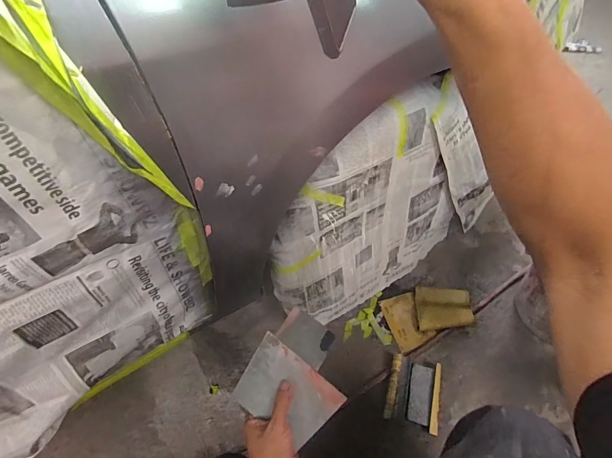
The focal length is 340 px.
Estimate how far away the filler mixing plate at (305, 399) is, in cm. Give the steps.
Edge pixels: (248, 363), (322, 426)
Real span ≈ 13.5 cm
Span in pixels = √((322 − 248)² + (426 − 363)²) = 97 px
Distance = focal length × real span ÷ span in pixels = 340 × 13.5 ÷ 97 = 47.3 cm
